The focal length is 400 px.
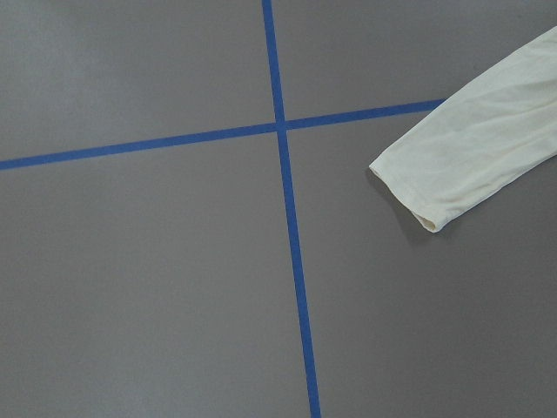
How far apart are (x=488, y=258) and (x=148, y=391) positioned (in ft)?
1.215

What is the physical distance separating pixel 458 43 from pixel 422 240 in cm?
20.9

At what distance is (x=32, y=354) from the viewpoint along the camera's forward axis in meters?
0.428

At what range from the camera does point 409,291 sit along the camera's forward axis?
0.406 m

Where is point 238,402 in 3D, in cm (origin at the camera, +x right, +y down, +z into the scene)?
(-4.1, 19.3, 40.8)

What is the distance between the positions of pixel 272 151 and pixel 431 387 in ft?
0.933

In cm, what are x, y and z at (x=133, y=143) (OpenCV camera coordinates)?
(-15.7, -7.4, 43.8)

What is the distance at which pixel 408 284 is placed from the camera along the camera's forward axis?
0.407 metres

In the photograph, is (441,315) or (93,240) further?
(93,240)

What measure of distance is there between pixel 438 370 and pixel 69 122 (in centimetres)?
46.6

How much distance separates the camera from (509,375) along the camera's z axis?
392 mm

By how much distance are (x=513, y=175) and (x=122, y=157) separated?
406 millimetres

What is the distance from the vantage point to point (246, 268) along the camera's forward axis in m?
0.419

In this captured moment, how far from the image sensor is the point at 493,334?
1.301 ft

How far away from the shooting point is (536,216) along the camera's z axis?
402 mm

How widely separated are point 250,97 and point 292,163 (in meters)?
0.084

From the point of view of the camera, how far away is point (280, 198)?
1.385ft

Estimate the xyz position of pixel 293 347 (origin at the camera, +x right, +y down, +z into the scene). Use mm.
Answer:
(15, 137, 409)

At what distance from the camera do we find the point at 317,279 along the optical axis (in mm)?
413

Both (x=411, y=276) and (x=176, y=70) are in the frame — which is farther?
(x=176, y=70)

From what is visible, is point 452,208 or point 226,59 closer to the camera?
point 452,208
